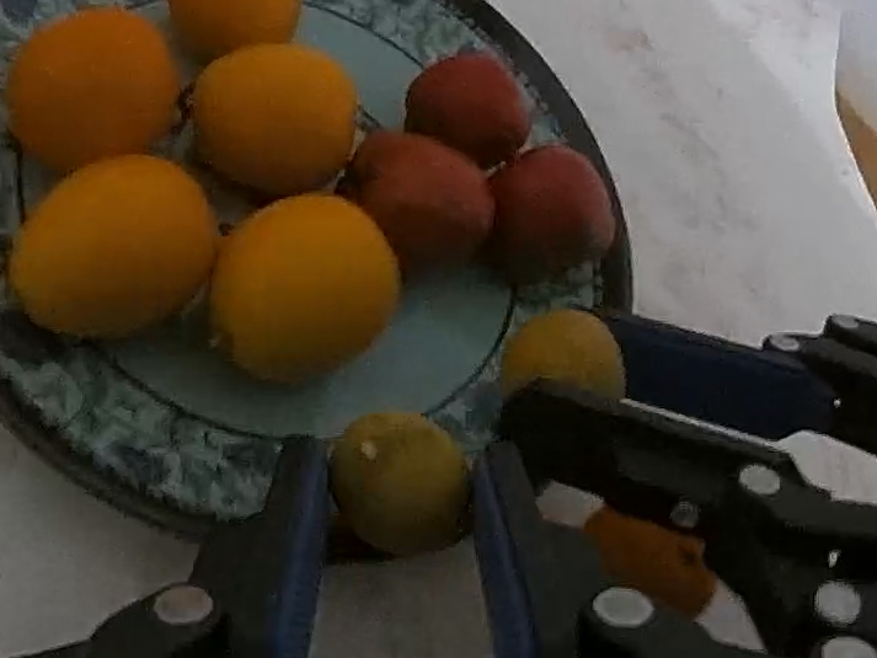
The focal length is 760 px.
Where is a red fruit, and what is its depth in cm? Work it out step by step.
Pixel: (468, 97)
Edges: (417, 77), (528, 132)
Apparent size = sqrt((528 - 417)^2 + (132 - 77)^2) = 124 px
True size ≈ 3.0 cm
Distance = focal length * true size / apparent size = 760 * 3.0 / 124 = 18.4 cm
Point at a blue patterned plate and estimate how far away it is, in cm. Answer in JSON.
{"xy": [153, 420], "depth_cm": 13.2}
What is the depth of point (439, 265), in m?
0.165
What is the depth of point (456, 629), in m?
0.146
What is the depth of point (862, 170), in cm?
35.4
